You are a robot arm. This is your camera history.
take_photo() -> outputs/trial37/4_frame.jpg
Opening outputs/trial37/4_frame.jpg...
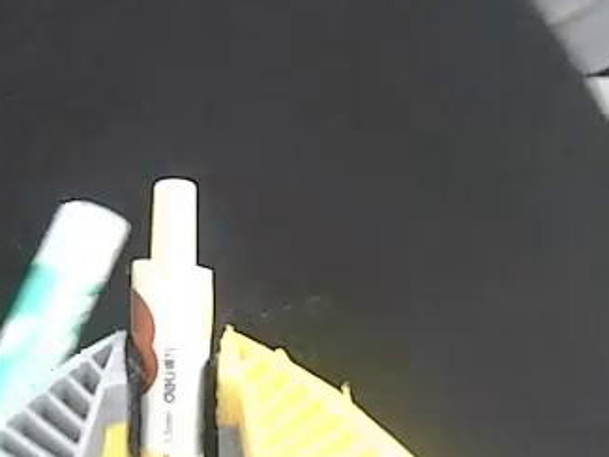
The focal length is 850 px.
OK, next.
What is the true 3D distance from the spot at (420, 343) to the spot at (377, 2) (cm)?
13.9 centimeters.
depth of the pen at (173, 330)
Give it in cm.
13.3 centimeters.
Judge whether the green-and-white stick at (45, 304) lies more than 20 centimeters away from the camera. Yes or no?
Yes.
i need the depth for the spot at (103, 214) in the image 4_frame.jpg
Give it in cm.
27.4 centimeters.
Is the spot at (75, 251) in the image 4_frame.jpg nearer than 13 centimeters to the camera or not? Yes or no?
No.
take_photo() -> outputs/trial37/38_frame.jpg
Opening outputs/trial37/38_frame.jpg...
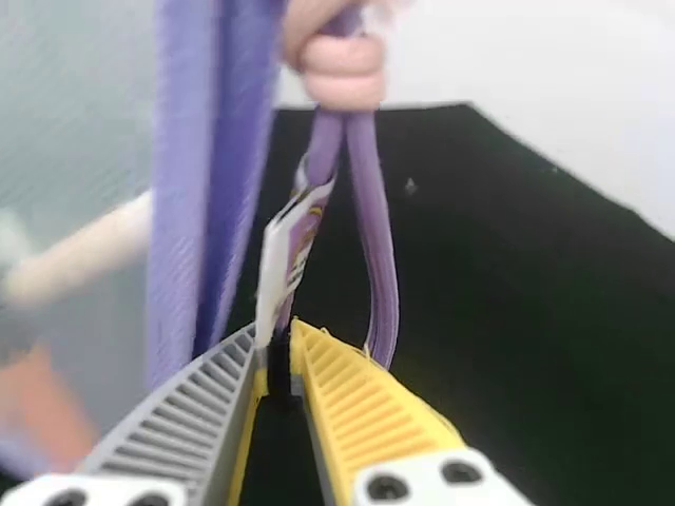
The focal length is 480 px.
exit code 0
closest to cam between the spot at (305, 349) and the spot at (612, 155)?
The spot at (305, 349).
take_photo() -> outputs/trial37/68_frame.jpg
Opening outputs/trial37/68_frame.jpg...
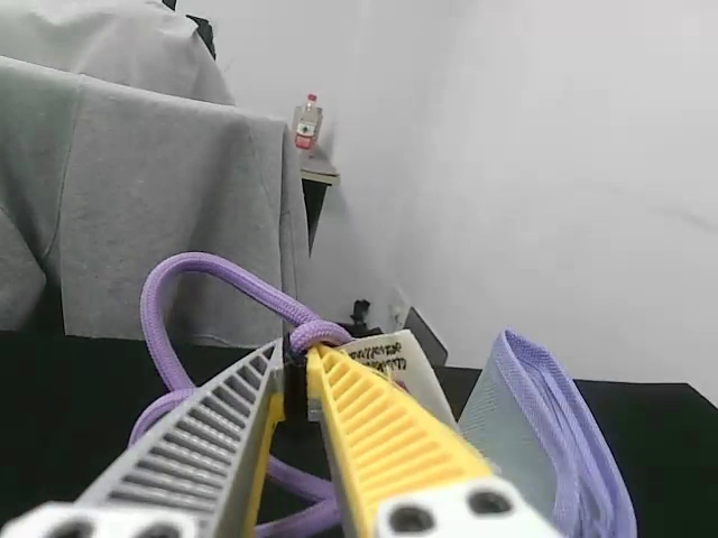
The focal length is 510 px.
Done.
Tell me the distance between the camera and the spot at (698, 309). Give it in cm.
72.5 centimeters.
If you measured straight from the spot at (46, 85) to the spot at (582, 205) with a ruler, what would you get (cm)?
86.3 centimeters.
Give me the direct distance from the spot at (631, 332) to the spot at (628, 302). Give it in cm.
4.9 centimeters.
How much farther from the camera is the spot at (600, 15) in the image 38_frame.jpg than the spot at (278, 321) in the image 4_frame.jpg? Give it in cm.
24.4 centimeters.
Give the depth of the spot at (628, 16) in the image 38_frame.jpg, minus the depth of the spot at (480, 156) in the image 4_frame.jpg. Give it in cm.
15.9 centimeters.
